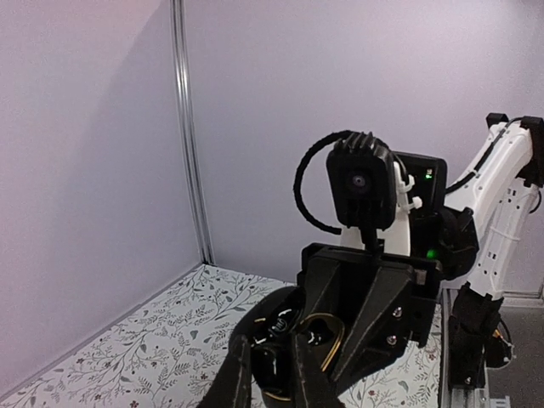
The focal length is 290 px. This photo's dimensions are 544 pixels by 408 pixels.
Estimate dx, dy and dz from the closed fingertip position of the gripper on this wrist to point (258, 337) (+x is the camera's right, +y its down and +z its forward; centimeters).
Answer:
(-0.5, 0.6, 1.8)

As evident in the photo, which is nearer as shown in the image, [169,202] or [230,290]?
[230,290]

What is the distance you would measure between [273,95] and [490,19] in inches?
22.10

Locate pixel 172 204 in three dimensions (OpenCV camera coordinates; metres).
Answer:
(-0.287, 0.013, 0.831)

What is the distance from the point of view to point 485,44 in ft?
1.426

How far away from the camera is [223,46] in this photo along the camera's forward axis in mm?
724

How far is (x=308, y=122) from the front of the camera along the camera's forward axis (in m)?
0.682

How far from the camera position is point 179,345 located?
54.4 cm

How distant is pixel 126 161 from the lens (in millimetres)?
673

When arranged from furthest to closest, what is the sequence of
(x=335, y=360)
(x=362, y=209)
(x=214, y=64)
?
(x=214, y=64)
(x=362, y=209)
(x=335, y=360)

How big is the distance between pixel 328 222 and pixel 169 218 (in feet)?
1.493

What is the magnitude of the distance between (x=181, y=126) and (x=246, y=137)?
0.223 m

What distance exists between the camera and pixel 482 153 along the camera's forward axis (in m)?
0.314

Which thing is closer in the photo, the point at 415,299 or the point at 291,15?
the point at 415,299

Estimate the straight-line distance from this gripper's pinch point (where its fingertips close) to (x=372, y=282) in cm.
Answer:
9.9

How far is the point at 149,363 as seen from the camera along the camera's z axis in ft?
1.605

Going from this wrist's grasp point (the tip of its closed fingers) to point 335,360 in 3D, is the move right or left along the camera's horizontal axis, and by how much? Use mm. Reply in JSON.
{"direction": "right", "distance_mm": 29}

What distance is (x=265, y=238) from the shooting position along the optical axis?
2.758 feet

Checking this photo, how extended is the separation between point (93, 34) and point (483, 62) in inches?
34.81

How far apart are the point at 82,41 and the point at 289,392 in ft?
2.465

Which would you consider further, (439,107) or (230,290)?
(230,290)

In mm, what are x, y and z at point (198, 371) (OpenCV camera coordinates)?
(-134, 325, 473)

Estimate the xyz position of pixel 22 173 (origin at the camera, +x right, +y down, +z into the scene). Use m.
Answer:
(-0.495, -0.053, 0.434)

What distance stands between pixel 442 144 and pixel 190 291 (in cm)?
72.8

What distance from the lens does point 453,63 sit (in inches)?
19.09

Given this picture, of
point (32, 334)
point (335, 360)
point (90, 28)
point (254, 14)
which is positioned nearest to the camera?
point (335, 360)

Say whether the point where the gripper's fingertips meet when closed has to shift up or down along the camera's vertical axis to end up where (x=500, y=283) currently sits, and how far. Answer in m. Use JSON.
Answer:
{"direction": "down", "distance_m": 0.081}
